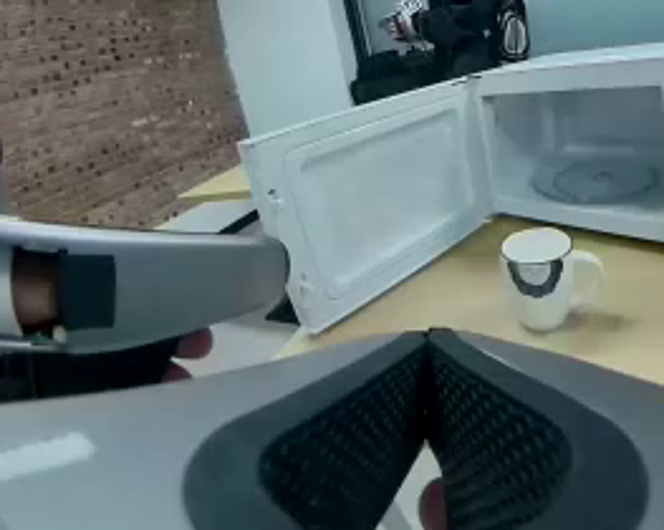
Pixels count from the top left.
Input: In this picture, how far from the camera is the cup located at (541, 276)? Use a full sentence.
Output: From the viewpoint of this photo, the cup located at (541, 276) is 33.7 cm away.
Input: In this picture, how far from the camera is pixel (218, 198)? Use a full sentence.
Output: From the viewpoint of this photo, pixel (218, 198) is 139.8 cm away.
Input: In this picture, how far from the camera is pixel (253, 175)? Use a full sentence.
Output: From the viewpoint of this photo, pixel (253, 175) is 41.5 cm away.
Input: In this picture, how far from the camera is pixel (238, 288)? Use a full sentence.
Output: From the viewpoint of this photo, pixel (238, 288) is 13.9 cm away.
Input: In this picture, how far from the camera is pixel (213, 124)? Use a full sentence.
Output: From the viewpoint of this photo, pixel (213, 124) is 322.7 cm away.
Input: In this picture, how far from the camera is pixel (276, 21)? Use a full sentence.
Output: From the viewpoint of this photo, pixel (276, 21) is 277.5 cm away.
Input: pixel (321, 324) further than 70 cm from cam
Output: No
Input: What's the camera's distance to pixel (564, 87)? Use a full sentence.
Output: Pixel (564, 87) has a depth from the camera of 38.5 cm.
